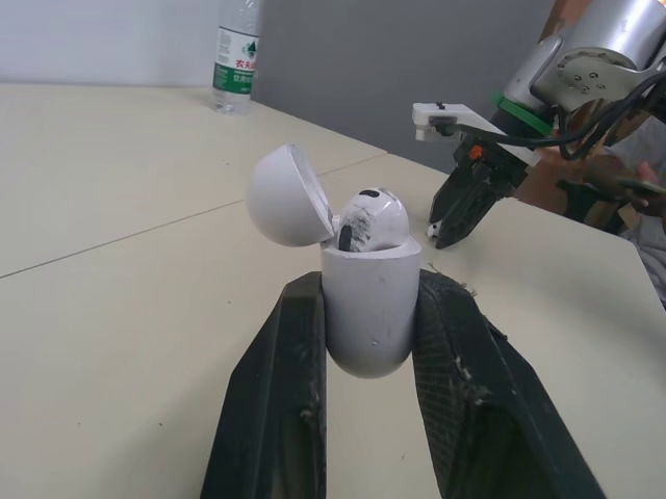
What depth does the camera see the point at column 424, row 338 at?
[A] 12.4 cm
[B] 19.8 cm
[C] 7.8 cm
[C] 7.8 cm
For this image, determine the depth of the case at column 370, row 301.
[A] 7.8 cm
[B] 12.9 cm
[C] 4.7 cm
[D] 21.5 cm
[A] 7.8 cm
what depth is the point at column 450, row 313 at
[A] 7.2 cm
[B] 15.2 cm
[A] 7.2 cm
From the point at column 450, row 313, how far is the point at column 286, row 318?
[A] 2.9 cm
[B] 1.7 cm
[A] 2.9 cm
